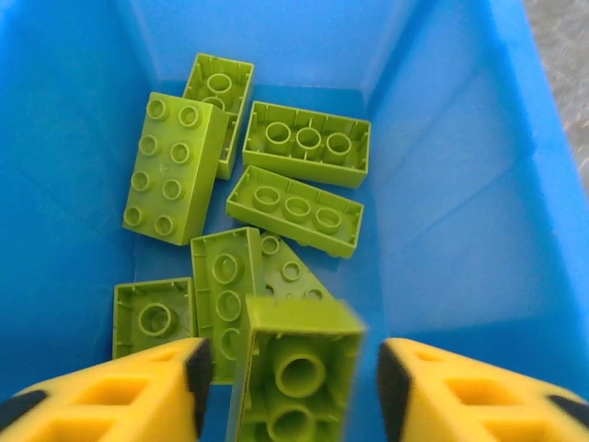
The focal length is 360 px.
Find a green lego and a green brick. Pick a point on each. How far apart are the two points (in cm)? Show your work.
Green lego: at (154, 310), depth ≈ 15.4 cm
Green brick: at (297, 211), depth ≈ 17.8 cm
Gap across the image ≈ 7.5 cm
Depth gap = 17.8 - 15.4 = 2.4 cm
Total distance = sqrt(gap across the image^2 + depth gap^2) = sqrt(7.5^2 + 2.4^2) = 7.9 cm
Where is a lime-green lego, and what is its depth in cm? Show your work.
Pixel: (180, 143)
Edge pixels: (158, 238), (190, 101)
Size in the image = sqrt((190 - 158)^2 + (238 - 101)^2) = 141 px
Physical size ≈ 6.2 cm
Depth = focal length * physical size / size in the image = 360 * 6.2 / 141 = 15.8 cm
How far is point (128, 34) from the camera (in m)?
0.167
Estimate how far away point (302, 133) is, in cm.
18.6
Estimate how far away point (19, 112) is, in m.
0.094
